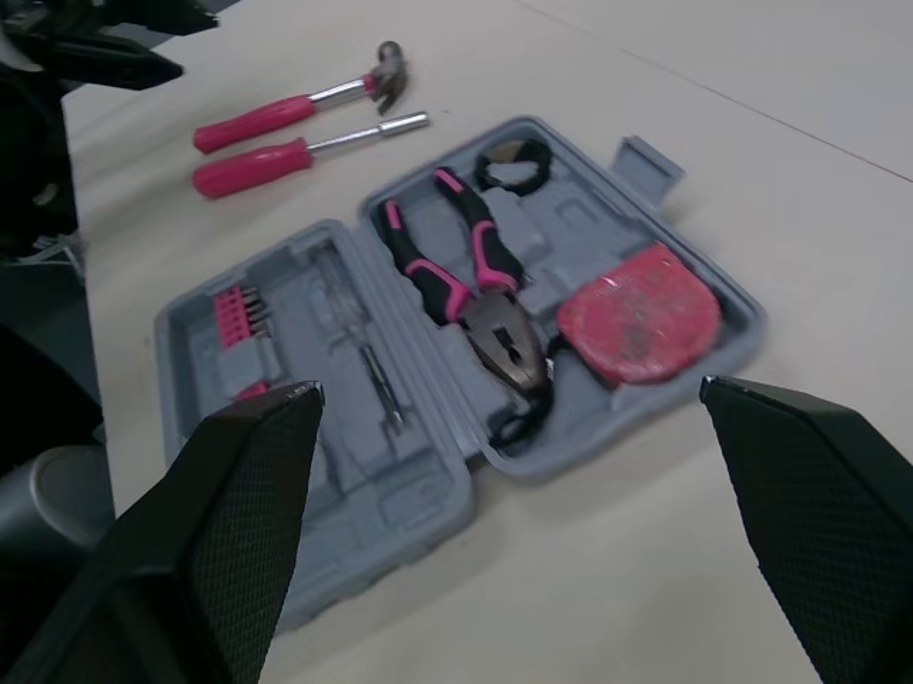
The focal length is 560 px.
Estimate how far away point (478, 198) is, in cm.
29.5
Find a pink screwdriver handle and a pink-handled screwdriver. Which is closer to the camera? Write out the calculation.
Pink screwdriver handle: pixel (290, 110), depth ≈ 43.2 cm
Pink-handled screwdriver: pixel (248, 170), depth ≈ 39.2 cm
Depths: 39.2 < 43.2
Closer: pink-handled screwdriver
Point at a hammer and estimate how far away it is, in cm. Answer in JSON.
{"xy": [381, 84], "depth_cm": 41.5}
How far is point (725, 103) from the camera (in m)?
0.312
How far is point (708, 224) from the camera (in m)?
0.261
